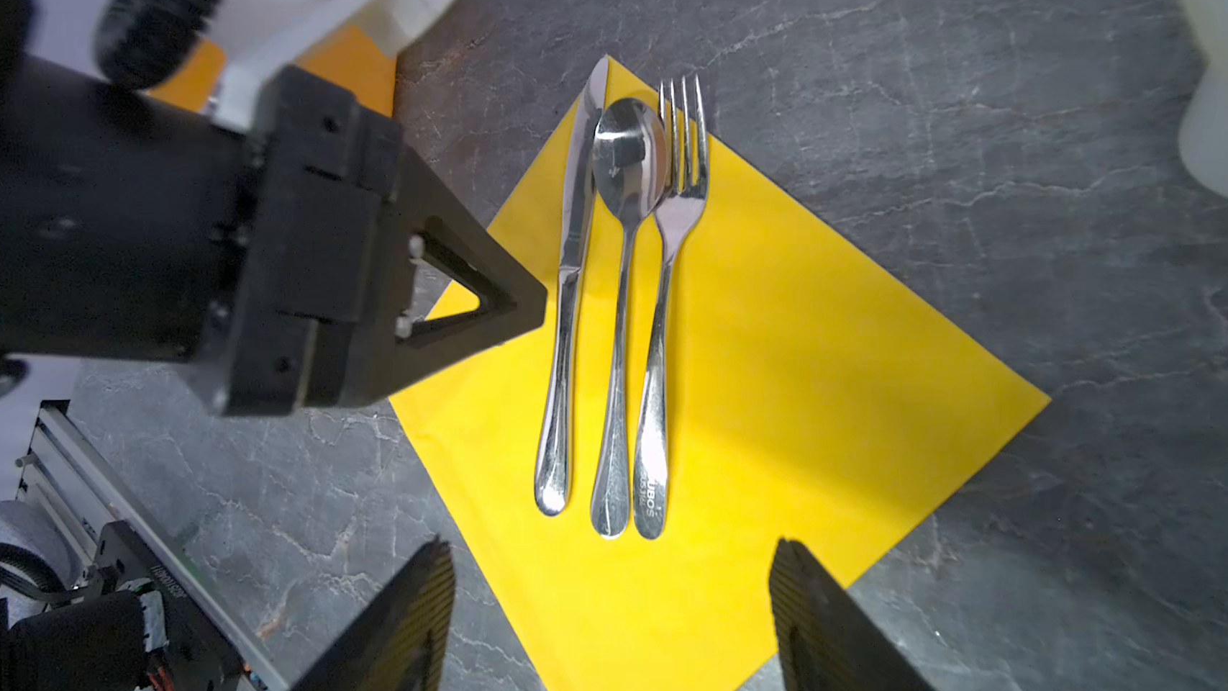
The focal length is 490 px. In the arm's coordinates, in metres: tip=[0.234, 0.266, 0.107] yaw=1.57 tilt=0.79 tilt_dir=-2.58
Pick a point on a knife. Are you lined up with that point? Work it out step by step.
Knife: pixel (552, 458)
Spot straight below the gripper: (727, 481)
Gap right in the image ~ -0.075 m
Gap up in the image ~ 0.003 m
Image right, in the arm's axes = (cos(yaw), sin(yaw)) = (cos(1.57), sin(1.57)) = (0.001, 1.000)
Image up, in the arm's axes = (-sin(yaw), cos(yaw)) = (-1.000, 0.001)
Move = gap right * image right + gap up * image up = -0.075 * (0.001, 1.000) + 0.003 * (-1.000, 0.001) = (-0.003, -0.075) m
Goal = tip + move = (0.234, 0.266) + (-0.003, -0.075) = (0.231, 0.191) m
Distance to move = sqrt((-0.003)**2 + (-0.075)**2) = 0.075 m
Lined up (within 0.02 m)? 0.075 >= 0.02, so no
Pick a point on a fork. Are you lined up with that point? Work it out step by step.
Fork: pixel (686, 194)
Spot straight below the gripper: (727, 481)
Gap right in the image ~ -0.011 m
Gap up in the image ~ 0.103 m
Image right, in the arm's axes = (cos(yaw), sin(yaw)) = (cos(1.57), sin(1.57)) = (0.001, 1.000)
Image up, in the arm's axes = (-sin(yaw), cos(yaw)) = (-1.000, 0.001)
Move = gap right * image right + gap up * image up = -0.011 * (0.001, 1.000) + 0.103 * (-1.000, 0.001) = (-0.103, -0.011) m
Goal = tip + move = (0.234, 0.266) + (-0.103, -0.011) = (0.131, 0.255) m
Distance to move = sqrt((-0.103)**2 + (-0.011)**2) = 0.104 m
Lined up (within 0.02 m)? 0.104 >= 0.02, so no
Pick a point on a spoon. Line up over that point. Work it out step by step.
Spoon: pixel (629, 147)
Spot straight below the gripper: (727, 481)
Gap right in the image ~ -0.029 m
Gap up in the image ~ 0.119 m
Image right, in the arm's axes = (cos(yaw), sin(yaw)) = (cos(1.57), sin(1.57)) = (0.001, 1.000)
Image up, in the arm's axes = (-sin(yaw), cos(yaw)) = (-1.000, 0.001)
Move = gap right * image right + gap up * image up = -0.029 * (0.001, 1.000) + 0.119 * (-1.000, 0.001) = (-0.119, -0.029) m
Goal = tip + move = (0.234, 0.266) + (-0.119, -0.029) = (0.115, 0.237) m
Distance to move = sqrt((-0.119)**2 + (-0.029)**2) = 0.122 m
Lined up before moving (within 0.02 m)? 0.122 >= 0.02, so no
